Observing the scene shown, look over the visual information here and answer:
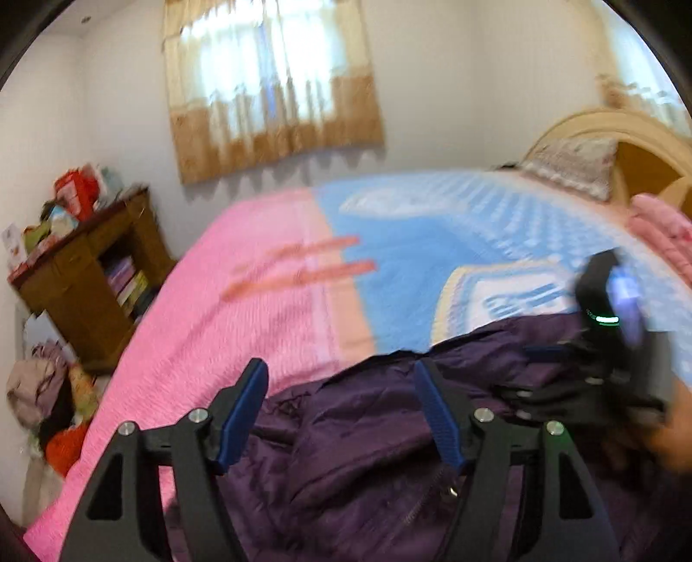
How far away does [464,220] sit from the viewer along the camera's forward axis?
574mm

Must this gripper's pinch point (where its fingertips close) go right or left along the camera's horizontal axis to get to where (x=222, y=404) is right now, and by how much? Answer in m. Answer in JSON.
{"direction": "left", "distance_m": 0.042}

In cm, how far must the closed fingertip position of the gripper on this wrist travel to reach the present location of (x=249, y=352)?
20.0

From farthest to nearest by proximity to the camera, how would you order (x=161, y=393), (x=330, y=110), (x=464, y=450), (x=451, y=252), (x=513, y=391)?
(x=330, y=110) > (x=451, y=252) > (x=161, y=393) > (x=513, y=391) > (x=464, y=450)

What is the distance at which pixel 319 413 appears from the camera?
0.18 meters

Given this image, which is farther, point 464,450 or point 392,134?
point 392,134

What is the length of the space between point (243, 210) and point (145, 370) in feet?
2.33

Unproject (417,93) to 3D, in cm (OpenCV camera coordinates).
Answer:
(56.4, -145.0, 142.5)

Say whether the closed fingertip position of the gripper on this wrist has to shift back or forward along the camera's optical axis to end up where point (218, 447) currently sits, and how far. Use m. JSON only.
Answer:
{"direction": "back", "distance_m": 0.069}

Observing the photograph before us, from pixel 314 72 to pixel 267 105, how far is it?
37.8 centimetres

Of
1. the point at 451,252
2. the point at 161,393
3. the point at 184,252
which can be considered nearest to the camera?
the point at 161,393

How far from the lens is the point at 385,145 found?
1.63 meters

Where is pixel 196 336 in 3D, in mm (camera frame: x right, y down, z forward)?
(-203, 61, 328)

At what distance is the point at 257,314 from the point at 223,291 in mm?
109

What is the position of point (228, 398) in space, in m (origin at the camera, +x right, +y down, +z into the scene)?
(-0.041, 0.038, 0.084)

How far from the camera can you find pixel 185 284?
1.531 feet

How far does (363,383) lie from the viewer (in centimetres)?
19.7

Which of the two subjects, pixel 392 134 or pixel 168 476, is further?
pixel 392 134

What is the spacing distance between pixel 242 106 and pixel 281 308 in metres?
1.63

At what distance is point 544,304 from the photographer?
302 millimetres

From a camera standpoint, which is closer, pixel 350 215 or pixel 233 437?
pixel 233 437

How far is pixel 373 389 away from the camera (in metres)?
0.19

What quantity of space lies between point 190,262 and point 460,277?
57.5cm

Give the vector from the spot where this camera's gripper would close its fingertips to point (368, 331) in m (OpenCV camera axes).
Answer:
(0.035, 0.011, 0.182)

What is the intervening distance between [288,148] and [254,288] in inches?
56.95

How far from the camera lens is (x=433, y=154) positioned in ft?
5.60

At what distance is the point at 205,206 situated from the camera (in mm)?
1645
